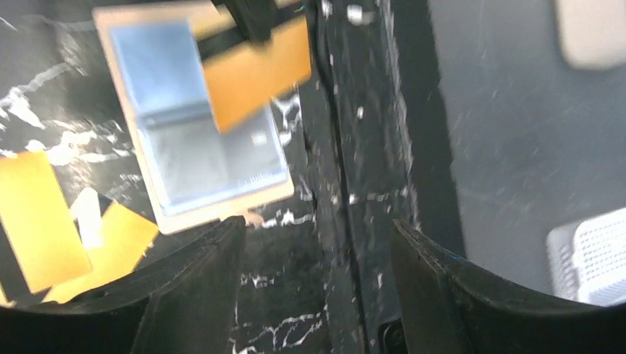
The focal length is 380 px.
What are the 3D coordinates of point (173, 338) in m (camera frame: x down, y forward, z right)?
(0.034, 0.079, -0.029)

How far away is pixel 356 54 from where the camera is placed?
343mm

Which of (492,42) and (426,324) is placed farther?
(492,42)

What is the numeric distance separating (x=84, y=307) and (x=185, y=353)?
0.030 metres

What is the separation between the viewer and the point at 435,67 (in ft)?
1.217

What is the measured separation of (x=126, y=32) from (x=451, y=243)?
0.327m

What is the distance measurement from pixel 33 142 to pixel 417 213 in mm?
301

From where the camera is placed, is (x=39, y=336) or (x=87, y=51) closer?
(x=39, y=336)

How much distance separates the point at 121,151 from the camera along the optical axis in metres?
0.262

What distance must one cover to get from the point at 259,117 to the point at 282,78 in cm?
7.8

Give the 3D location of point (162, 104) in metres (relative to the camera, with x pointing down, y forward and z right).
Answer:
(-0.052, 0.271, -0.107)

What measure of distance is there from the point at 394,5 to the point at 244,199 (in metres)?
0.234

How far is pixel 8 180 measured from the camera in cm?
23.7

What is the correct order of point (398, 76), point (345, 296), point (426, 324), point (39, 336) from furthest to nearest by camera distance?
1. point (398, 76)
2. point (345, 296)
3. point (426, 324)
4. point (39, 336)

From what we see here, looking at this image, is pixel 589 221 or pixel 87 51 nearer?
pixel 87 51

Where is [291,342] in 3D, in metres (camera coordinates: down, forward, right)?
(0.131, 0.296, -0.017)

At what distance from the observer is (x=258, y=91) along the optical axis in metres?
0.203

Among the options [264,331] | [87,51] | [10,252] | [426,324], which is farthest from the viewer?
[264,331]

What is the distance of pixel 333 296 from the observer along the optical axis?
0.313 metres

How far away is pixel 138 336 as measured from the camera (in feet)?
0.208

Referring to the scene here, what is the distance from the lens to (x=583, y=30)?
418mm

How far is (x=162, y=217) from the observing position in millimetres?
266

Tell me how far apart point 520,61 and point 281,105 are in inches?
11.46
